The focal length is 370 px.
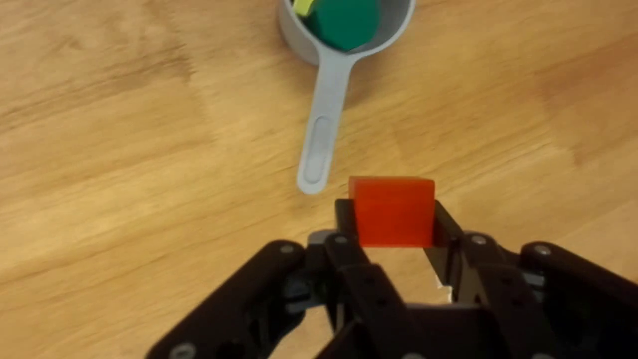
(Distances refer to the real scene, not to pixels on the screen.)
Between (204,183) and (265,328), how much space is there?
178mm

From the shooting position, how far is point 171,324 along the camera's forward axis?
26.0 centimetres

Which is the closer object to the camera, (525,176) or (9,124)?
(9,124)

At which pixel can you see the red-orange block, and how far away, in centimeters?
[395,213], 15.7 centimeters

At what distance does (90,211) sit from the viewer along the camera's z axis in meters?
0.244

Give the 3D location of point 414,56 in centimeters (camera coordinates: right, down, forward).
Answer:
(7.6, -10.2, 29.7)

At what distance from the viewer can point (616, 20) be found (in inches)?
13.62

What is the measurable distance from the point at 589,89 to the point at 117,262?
42.5 centimetres

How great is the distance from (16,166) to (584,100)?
0.458 meters

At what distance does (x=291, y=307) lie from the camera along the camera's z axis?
0.118 m

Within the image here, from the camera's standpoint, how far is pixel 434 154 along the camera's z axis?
306mm

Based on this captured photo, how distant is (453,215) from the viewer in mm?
314

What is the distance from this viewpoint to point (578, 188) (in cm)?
34.5

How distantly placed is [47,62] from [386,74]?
0.234 m

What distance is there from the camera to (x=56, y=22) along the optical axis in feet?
0.769

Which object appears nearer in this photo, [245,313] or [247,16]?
[245,313]

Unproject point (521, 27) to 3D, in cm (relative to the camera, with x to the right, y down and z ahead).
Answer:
(17.6, -13.5, 32.1)
